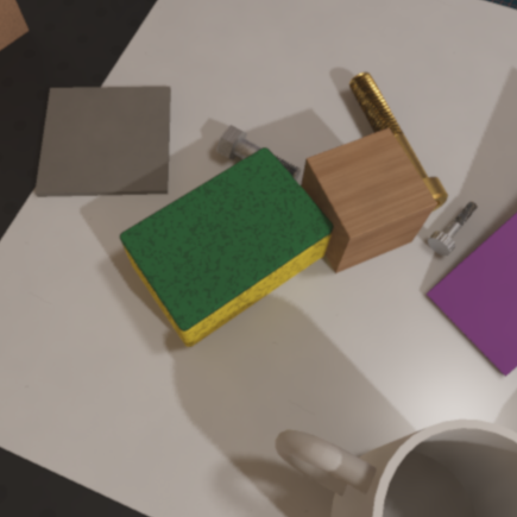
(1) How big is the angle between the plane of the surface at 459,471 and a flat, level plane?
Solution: approx. 89°
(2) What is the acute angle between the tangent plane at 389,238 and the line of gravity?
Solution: approx. 0°
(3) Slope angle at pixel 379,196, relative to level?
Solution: approx. 0°
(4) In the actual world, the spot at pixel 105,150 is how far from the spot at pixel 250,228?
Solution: approx. 0.12m
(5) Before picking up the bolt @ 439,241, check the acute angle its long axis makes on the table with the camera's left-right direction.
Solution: approx. 48°
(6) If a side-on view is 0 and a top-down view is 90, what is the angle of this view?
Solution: approx. 68°
